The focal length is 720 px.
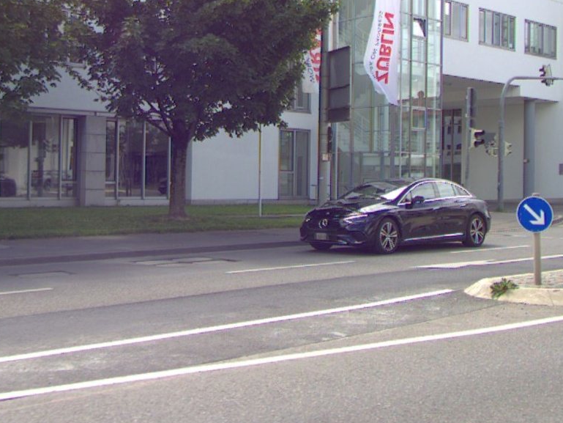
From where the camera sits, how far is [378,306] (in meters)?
8.38

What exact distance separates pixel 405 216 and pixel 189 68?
648cm

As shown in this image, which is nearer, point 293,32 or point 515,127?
point 293,32

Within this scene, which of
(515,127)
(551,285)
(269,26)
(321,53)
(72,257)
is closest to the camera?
(551,285)

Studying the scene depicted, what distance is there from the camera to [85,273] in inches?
431

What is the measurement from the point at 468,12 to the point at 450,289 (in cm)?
3540

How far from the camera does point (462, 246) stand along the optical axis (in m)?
16.3

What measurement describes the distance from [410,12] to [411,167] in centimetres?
657

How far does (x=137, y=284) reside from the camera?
377 inches

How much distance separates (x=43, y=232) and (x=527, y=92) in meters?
37.8

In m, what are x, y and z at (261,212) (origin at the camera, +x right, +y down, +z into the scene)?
(-0.68, 0.02, 23.67)

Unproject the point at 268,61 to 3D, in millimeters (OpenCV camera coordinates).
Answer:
(-355, -3669, 18399)

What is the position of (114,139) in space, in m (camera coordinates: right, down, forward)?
(-6.25, -2.56, 26.43)

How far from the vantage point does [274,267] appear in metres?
12.1

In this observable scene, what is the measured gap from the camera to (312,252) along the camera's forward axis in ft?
48.6

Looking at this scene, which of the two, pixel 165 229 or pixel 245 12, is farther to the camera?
pixel 165 229

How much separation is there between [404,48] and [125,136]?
1260 cm

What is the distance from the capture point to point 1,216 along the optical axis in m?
18.5

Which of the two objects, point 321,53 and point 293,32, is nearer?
point 293,32

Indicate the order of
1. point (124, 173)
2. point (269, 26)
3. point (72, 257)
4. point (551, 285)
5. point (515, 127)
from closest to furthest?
point (551, 285), point (72, 257), point (269, 26), point (124, 173), point (515, 127)

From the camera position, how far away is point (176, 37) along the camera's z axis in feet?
53.2

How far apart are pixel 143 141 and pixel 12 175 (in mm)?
7567

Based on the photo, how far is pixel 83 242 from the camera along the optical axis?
48.4ft
